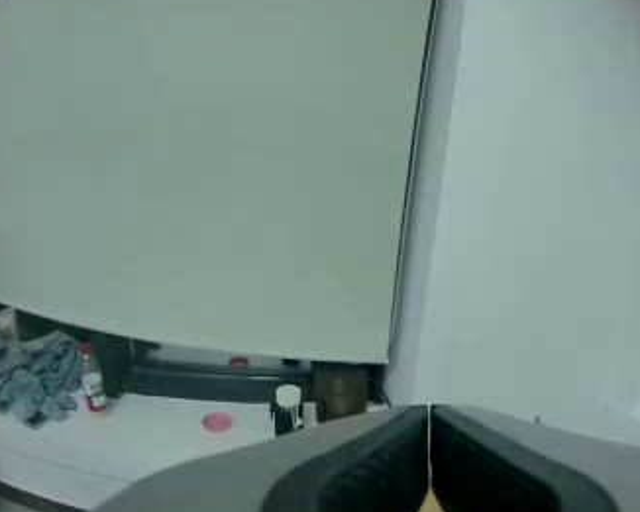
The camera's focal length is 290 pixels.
What's the straight distance from the point at (197,22) over to the point at (362,138)? Use metres. Number only.
0.630
What's the camera's distance to the point at (611,16)? Use metres. Number only.
0.609
From the camera, how far is the point at (303,61)? Use metres. Number only.
0.791
Which sits further from the lens, the point at (181,63) or the point at (267,395)?
point at (267,395)
